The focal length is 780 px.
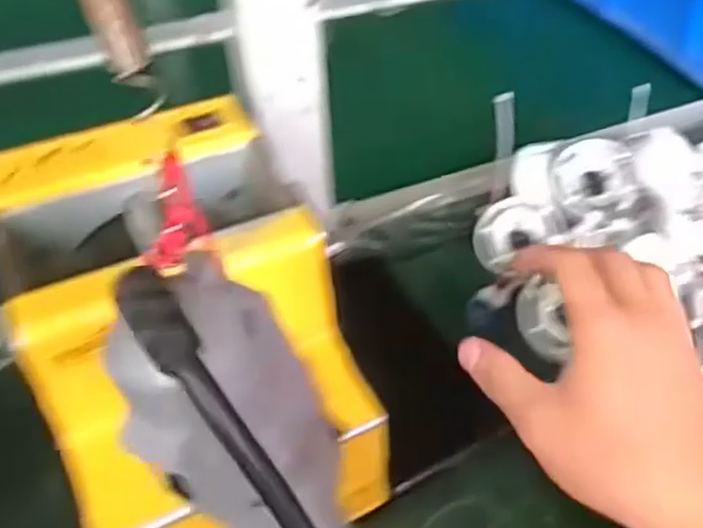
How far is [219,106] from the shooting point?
0.413m

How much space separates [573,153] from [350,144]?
29.3 centimetres

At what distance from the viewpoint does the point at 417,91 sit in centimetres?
76.8

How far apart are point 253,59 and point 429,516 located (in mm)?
262

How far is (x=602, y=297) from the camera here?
0.340 meters

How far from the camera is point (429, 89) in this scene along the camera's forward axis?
768 millimetres

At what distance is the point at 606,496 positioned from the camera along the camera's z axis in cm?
31.1

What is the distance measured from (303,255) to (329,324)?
39 mm

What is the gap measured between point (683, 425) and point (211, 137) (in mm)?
261

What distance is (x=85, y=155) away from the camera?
1.271 ft

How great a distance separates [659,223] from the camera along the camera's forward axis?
1.641 feet

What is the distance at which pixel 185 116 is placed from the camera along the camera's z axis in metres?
0.405

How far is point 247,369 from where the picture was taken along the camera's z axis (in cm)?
18.3

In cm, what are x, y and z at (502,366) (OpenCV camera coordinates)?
(7.0, 4.7, 35.4)

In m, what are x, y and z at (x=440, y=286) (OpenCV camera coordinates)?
(0.060, 0.014, 0.504)

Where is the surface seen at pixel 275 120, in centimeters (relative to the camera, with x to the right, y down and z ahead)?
(-4.2, -8.5, 46.3)
